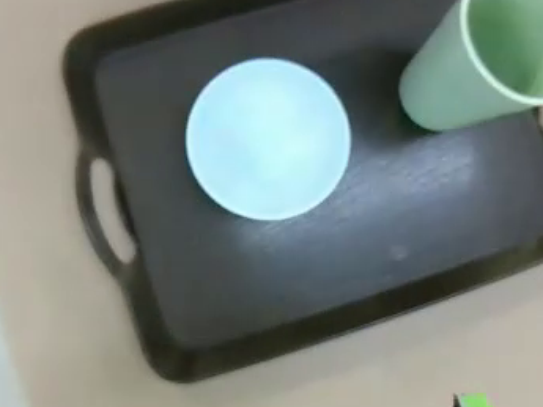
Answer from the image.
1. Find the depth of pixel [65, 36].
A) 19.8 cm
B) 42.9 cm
B) 42.9 cm
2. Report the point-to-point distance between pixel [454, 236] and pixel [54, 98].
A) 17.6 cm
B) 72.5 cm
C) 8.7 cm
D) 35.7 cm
D) 35.7 cm
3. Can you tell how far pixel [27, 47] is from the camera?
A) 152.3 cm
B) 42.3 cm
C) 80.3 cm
B) 42.3 cm
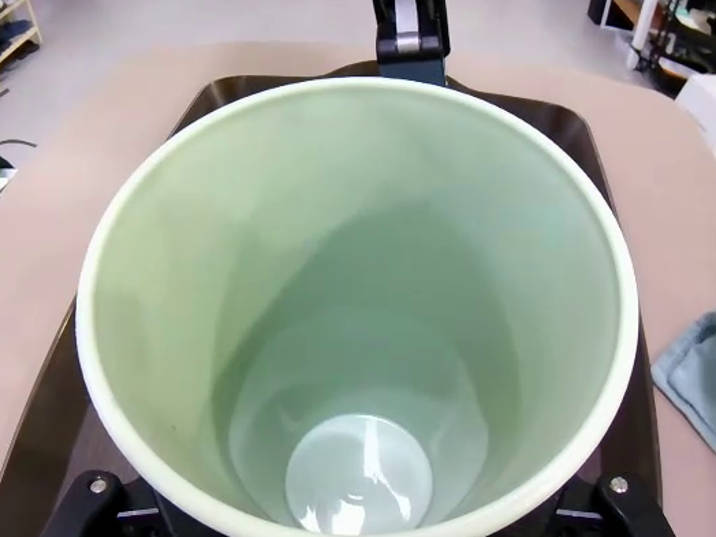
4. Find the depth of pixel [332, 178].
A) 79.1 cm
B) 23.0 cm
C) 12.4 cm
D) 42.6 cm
C) 12.4 cm
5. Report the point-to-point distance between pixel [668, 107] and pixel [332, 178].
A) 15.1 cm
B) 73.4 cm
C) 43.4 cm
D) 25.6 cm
C) 43.4 cm
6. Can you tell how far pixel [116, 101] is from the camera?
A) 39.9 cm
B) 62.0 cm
A) 39.9 cm
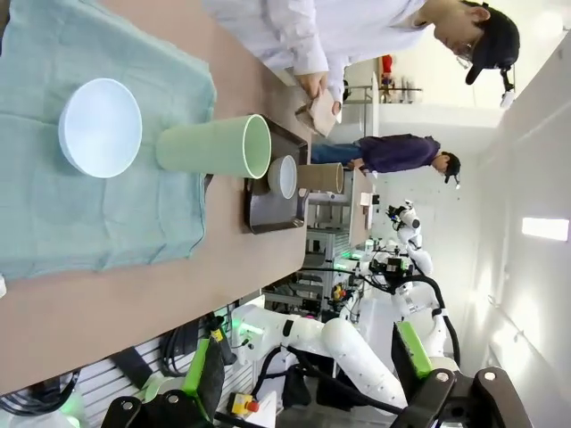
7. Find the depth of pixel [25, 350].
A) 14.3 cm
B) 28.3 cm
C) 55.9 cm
B) 28.3 cm
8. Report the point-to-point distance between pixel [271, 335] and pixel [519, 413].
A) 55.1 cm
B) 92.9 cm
B) 92.9 cm
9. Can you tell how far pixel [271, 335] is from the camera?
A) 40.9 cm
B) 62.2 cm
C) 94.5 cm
C) 94.5 cm
